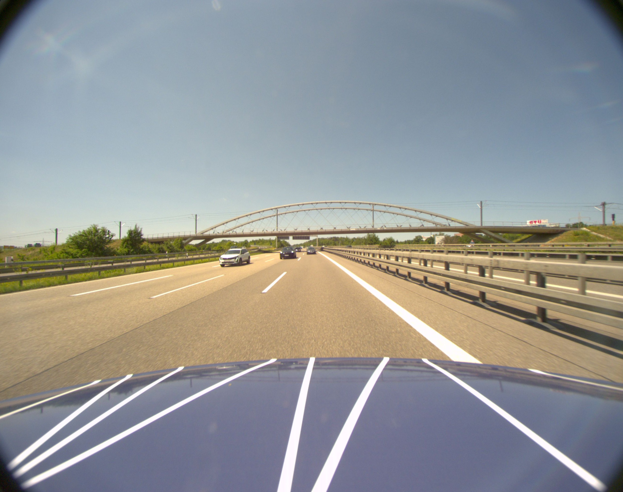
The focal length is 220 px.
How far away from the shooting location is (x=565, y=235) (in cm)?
5373

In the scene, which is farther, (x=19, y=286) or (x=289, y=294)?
(x=19, y=286)

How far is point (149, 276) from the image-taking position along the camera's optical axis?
50.7ft

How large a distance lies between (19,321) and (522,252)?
1403 inches

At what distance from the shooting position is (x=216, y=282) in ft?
36.3

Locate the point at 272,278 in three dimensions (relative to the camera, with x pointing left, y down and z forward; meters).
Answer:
(2.19, 1.60, 11.81)

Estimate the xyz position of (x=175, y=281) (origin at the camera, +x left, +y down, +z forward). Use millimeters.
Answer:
(7595, 1844, 12069)

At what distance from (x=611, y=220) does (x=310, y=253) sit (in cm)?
7838

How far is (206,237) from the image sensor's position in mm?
76073

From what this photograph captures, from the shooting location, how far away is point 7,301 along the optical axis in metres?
8.61

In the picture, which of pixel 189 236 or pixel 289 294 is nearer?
pixel 289 294

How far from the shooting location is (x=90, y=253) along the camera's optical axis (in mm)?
32610

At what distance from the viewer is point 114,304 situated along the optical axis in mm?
7312

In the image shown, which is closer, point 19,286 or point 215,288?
point 215,288

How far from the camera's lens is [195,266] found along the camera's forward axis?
2364 centimetres

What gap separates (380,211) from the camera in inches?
2749

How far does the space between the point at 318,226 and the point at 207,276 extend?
5328 cm

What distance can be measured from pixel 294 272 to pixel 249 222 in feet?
221

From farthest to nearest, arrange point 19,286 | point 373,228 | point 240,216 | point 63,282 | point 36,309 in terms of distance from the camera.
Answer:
point 240,216
point 373,228
point 63,282
point 19,286
point 36,309

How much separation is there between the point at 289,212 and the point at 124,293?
67145 millimetres

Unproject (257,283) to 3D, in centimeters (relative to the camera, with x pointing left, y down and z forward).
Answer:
(261, 164, 1029)

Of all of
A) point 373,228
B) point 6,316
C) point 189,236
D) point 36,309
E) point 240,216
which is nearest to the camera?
point 6,316

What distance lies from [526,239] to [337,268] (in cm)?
7885
